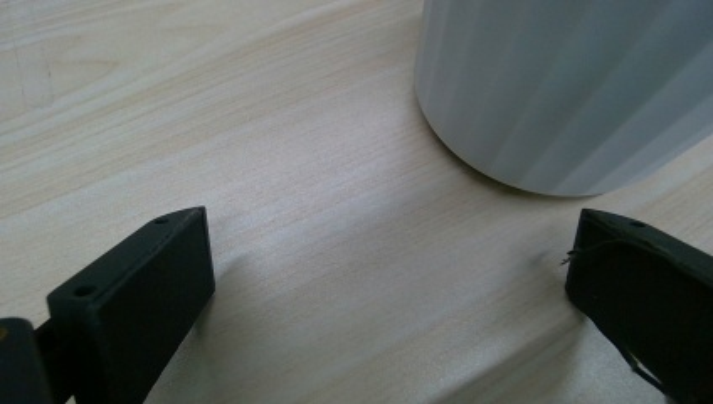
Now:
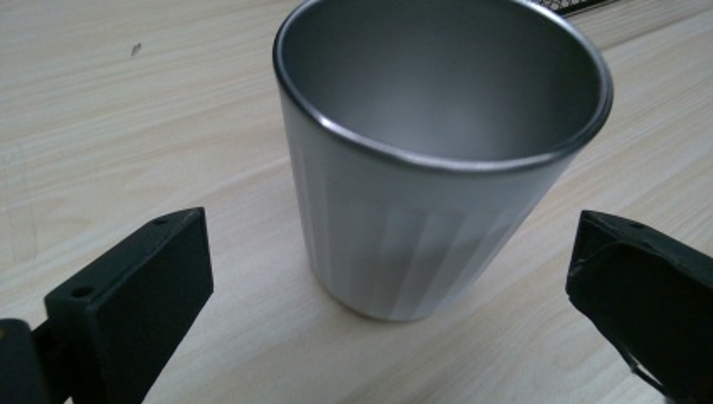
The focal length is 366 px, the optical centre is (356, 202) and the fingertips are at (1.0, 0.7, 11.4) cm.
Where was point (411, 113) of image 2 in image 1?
out of view
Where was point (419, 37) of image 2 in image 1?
out of view
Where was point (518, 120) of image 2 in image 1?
out of view
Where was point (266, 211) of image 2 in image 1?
[349, 55]
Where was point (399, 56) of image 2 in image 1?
out of view
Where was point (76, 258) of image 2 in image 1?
[103, 106]
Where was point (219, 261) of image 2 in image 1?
[289, 116]
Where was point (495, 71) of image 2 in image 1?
out of view
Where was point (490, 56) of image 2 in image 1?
out of view
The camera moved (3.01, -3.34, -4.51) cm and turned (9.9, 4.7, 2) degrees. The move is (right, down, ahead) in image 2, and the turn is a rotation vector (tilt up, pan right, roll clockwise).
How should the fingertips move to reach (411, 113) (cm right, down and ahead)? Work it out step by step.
Same point in image 1: out of view, so can't triangulate
Estimated depth ≈ 14.4 cm
Right of the camera = (x - centre x) × depth / focal length = (411 - 356) × 14.4 / 366 = 2.2 cm
Down from the camera = (y - centre y) × depth / focal length = (113 - 202) × 14.4 / 366 = -3.5 cm
Offset = (right, down, depth) - fingertips = (2.2, -3.5, 14.4) - (1.0, 0.7, 11.4) = (1.2, -4.2, 3.0) cm
Between the fingers? no
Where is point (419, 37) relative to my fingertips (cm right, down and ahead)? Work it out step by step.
Same point in image 1: out of view, so can't triangulate
Estimated depth ≈ 12.6 cm
Right of the camera = (x - centre x) × depth / focal length = (419 - 356) × 12.6 / 366 = 2.2 cm
Down from the camera = (y - centre y) × depth / focal length = (37 - 202) × 12.6 / 366 = -5.7 cm
Offset = (right, down, depth) - fingertips = (2.2, -5.7, 12.6) - (1.0, 0.7, 11.4) = (1.2, -6.4, 1.2) cm
Between the fingers? no
